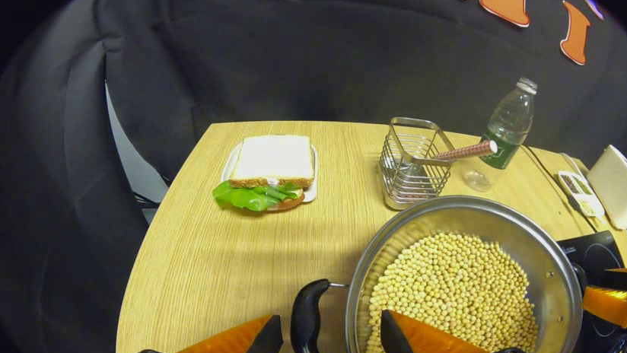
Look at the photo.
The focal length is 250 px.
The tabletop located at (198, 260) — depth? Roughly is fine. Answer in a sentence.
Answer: From the lens, the tabletop located at (198, 260) is about 231 millimetres away.
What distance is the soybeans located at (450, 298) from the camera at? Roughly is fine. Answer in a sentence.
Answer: The distance between the lens and the soybeans located at (450, 298) is 174 millimetres.
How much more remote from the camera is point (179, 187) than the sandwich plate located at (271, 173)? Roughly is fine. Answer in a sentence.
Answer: Taking the sandwich plate located at (271, 173) as the reference, point (179, 187) is farther away by 52 millimetres.
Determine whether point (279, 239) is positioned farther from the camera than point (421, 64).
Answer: no
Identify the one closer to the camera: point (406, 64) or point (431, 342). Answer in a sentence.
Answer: In this photo, of point (406, 64) and point (431, 342), the one closer to the camera is point (431, 342).
